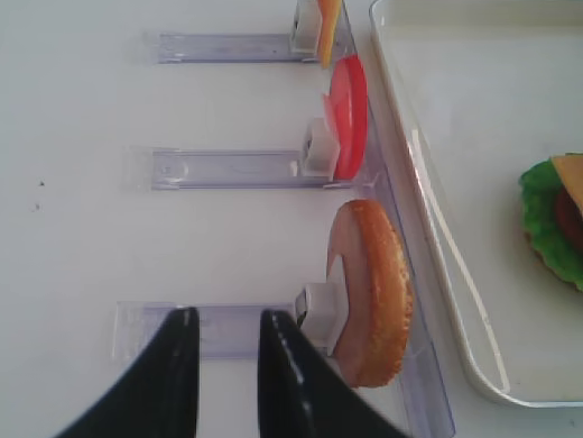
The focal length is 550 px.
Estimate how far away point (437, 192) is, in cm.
36.6
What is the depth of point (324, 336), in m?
0.279
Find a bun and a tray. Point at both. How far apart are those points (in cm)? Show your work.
Bun: pixel (370, 348), depth ≈ 23.0 cm
Tray: pixel (484, 72), depth ≈ 43.2 cm
Offset in the image plane ≈ 21.6 cm
Depth offset = 43.2 − 23.0 = 20.2 cm
Total distance = √(offset in the image plane² + depth offset²) = √(21.6² + 20.2²) = 29.6 cm
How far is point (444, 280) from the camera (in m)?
0.322
